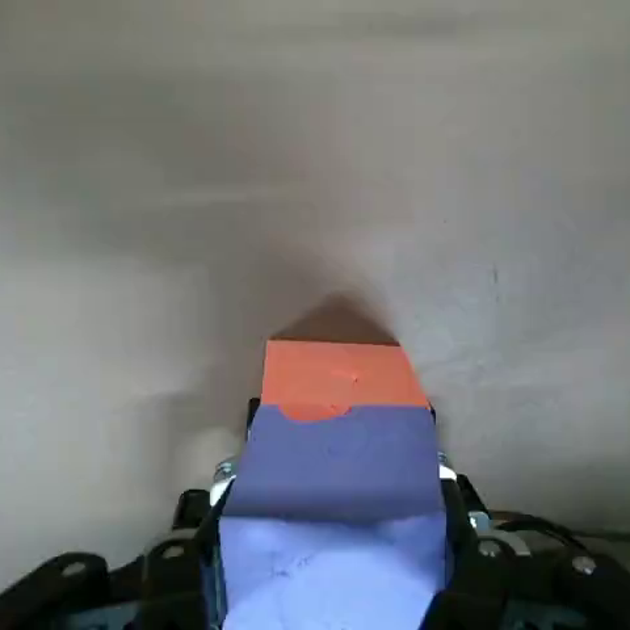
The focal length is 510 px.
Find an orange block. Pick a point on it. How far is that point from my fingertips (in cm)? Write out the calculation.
Where the fingertips would meet: at (346, 495), depth ≈ 15.6 cm
Orange block: at (315, 379), depth ≈ 19.3 cm
Forward = object depth - fingertip depth = 19.3 - 15.6 = 3.7 cm
Right of the fingertips ≈ -1.4 cm
Down from the fingertips ≈ -3.1 cm
Straight-line distance = √(forward² + right² + down²) = √(3.7² + (-1.4)² + (-3.1)²) = 5.0 cm
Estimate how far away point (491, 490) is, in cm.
27.3
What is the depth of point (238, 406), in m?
0.238
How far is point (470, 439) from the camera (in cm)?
26.0
